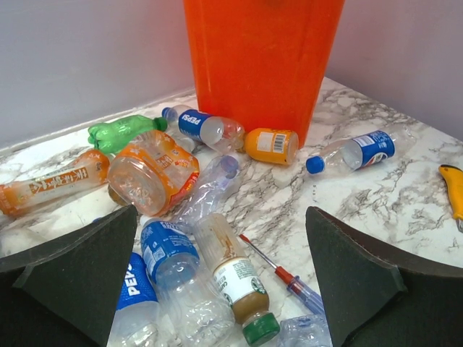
Q: how much to nudge the hand left or right for the green cap at column 261, row 330
Roughly is fine.
A: 36 millimetres right
